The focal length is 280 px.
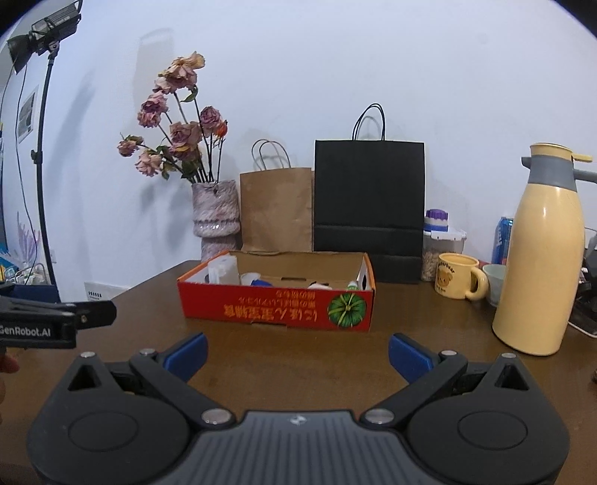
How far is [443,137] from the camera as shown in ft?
1.955

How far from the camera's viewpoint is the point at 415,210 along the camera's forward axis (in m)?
0.567

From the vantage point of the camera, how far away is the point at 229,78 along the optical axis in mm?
674

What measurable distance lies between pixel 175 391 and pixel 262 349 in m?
0.327

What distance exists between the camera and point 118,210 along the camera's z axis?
919mm

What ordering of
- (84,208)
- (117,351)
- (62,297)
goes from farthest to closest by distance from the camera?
(62,297) → (84,208) → (117,351)

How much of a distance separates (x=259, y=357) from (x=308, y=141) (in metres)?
0.572

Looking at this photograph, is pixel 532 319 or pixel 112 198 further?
pixel 112 198

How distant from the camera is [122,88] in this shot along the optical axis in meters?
0.756

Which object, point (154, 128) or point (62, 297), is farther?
point (62, 297)

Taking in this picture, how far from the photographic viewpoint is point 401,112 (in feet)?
1.985

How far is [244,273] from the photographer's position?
26.36 inches

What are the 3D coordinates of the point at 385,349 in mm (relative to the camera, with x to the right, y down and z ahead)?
(121, 113, 370)

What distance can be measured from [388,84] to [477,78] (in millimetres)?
272

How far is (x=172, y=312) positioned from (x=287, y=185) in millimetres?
409

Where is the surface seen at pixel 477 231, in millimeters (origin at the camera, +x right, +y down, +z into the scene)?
(488, -105, 644)

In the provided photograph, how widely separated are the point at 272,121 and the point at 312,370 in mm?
653

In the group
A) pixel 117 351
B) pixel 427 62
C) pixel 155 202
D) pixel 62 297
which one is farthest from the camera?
pixel 62 297

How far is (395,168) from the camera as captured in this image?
557mm

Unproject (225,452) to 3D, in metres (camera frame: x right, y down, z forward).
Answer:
(-0.014, 0.035, 0.044)

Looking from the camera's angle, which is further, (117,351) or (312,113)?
(312,113)

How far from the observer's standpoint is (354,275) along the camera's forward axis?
62.3cm

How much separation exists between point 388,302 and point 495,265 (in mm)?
278
